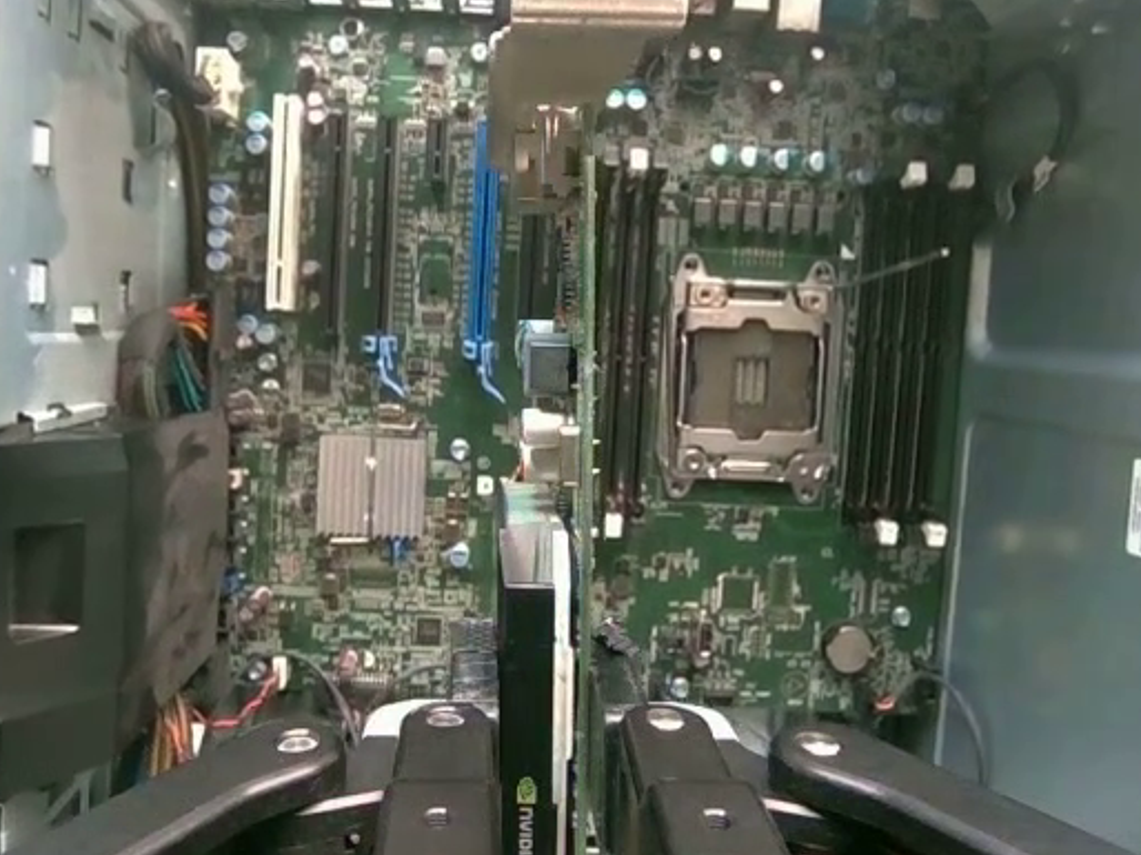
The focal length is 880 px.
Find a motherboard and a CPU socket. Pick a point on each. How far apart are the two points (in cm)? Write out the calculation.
Motherboard: at (773, 236), depth ≈ 36.6 cm
CPU socket: at (753, 345), depth ≈ 36.6 cm
Gap across the image ≈ 4.6 cm
Depth gap = 36.6 − 36.6 = 0.0 cm
Straight-line distance = √(gap across the image² + depth gap²) = √(4.6² + 0.0²) = 4.6 cm
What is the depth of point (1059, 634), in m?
0.302
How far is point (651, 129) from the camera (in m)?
0.362
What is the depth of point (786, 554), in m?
0.375
